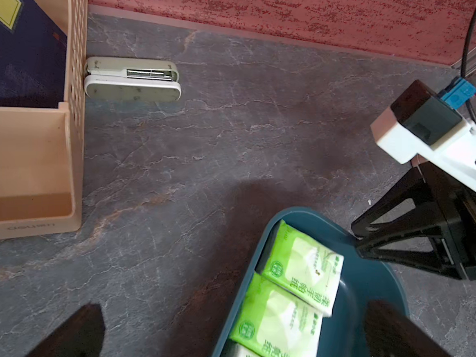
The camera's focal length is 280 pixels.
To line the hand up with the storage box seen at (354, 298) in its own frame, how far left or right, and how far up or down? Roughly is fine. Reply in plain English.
Move the gripper 5 in right and 7 in down.
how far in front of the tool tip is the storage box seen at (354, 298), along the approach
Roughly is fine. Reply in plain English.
6 in more.
